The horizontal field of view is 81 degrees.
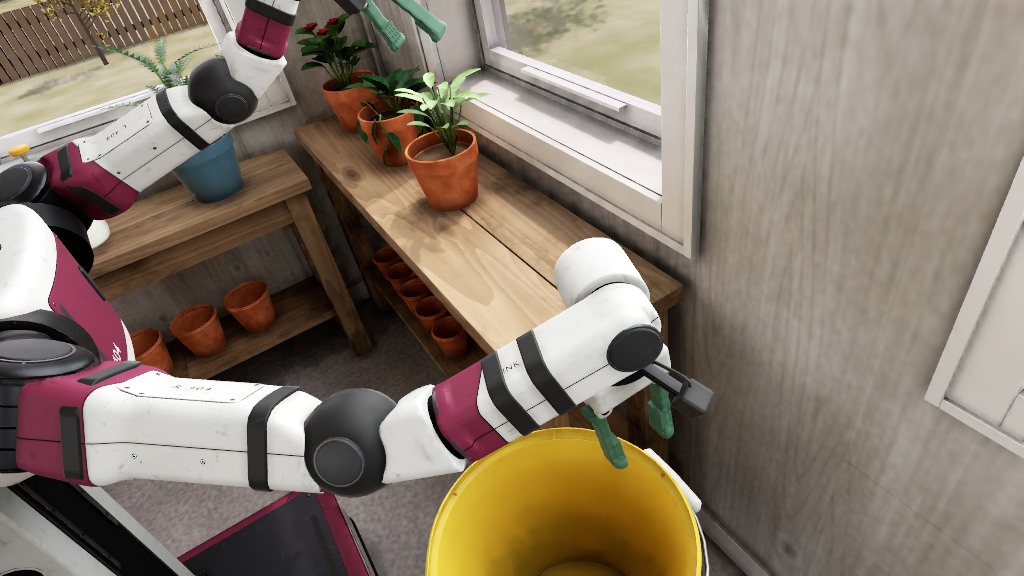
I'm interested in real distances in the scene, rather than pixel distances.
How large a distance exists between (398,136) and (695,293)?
29.47 inches

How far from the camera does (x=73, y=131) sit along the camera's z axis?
1.541 m

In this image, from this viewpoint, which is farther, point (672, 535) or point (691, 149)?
point (691, 149)

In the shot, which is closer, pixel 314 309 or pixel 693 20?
pixel 693 20

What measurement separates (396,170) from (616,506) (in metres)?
0.913

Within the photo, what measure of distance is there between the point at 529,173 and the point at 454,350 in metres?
0.505

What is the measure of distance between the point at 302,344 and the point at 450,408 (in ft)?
5.451

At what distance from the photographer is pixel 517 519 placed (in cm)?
77.9

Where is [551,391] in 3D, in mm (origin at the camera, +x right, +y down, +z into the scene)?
(29, 77, 447)

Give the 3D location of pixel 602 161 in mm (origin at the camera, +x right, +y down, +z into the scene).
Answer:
(152, -212, 1007)

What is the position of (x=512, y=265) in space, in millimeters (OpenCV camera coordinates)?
(1, -38, 1025)

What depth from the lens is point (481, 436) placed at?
0.462 meters

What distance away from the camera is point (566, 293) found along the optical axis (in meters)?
0.489

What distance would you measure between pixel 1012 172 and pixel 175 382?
0.716 meters

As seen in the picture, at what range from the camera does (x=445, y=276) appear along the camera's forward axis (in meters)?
1.032

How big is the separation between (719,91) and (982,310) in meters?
0.353

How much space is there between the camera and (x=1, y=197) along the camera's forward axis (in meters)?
0.750

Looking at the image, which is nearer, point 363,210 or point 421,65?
point 363,210

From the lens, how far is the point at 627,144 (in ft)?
3.406

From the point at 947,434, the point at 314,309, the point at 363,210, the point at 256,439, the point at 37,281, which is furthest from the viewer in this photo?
the point at 314,309

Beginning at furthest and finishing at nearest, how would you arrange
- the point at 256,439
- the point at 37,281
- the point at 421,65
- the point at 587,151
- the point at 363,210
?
the point at 421,65 → the point at 363,210 → the point at 587,151 → the point at 37,281 → the point at 256,439

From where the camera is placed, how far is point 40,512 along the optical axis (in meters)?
0.734

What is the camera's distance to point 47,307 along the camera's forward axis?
0.595 meters
